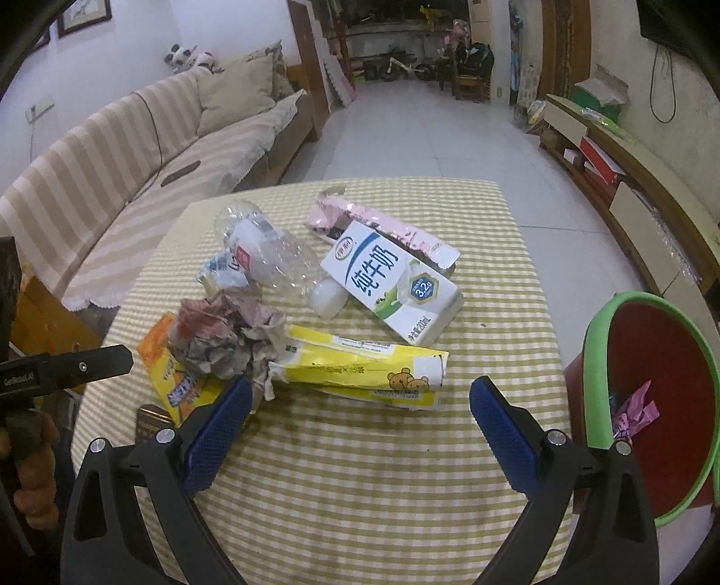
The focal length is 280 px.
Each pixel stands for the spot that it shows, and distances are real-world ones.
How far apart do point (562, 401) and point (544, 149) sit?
6.326ft

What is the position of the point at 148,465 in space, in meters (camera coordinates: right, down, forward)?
(-0.057, 0.043, 0.048)

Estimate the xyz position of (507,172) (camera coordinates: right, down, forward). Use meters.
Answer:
(0.758, -0.677, 1.169)

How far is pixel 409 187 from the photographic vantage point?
34.7 centimetres

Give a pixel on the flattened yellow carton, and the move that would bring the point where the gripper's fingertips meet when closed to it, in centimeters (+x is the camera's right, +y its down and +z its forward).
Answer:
(360, 365), offset (-0.1, 0.0, 3.3)

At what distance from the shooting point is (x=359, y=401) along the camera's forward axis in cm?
19.4

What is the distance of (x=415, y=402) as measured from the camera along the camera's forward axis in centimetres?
17.8

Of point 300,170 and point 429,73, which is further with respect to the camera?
point 429,73

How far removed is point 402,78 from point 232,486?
4489 millimetres

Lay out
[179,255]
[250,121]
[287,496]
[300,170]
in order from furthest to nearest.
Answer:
1. [300,170]
2. [250,121]
3. [179,255]
4. [287,496]

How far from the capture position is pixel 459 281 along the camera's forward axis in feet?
0.80

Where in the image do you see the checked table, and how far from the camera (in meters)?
(360,486), 0.157 meters

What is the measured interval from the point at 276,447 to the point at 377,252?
16.7 cm

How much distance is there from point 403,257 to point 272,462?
0.18m

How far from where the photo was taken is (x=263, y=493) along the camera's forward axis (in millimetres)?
157

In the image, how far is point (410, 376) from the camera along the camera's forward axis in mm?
152

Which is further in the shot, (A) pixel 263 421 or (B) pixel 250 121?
(B) pixel 250 121

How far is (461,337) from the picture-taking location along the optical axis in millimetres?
213

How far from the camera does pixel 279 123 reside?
1.00 m
